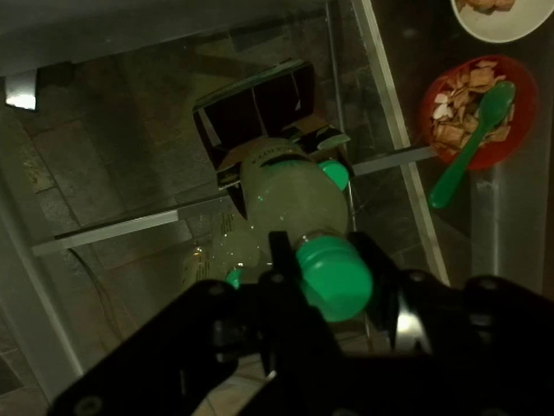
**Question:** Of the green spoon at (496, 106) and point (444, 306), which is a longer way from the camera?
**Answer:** The green spoon at (496, 106) lies farther out.

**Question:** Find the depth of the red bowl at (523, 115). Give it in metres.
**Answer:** 0.486 m from the camera.

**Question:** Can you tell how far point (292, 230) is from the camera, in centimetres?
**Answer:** Somewhere near 16.9 cm.

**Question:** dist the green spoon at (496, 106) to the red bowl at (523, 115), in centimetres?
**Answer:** The distance is about 3.3 cm.

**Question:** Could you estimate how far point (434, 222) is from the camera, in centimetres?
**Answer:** 58.8 cm, roughly.

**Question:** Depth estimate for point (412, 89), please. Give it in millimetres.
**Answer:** Depth: 514 mm.

